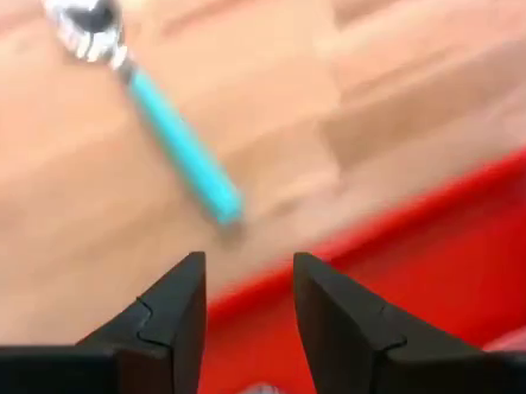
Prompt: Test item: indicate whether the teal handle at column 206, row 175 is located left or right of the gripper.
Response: left

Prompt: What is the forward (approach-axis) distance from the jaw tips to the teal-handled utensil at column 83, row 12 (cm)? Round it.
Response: 19 centimeters

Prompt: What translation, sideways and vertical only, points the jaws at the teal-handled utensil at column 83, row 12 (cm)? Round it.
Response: left by 10 centimeters, up by 9 centimeters

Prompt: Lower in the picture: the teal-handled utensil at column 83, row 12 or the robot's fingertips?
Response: the robot's fingertips

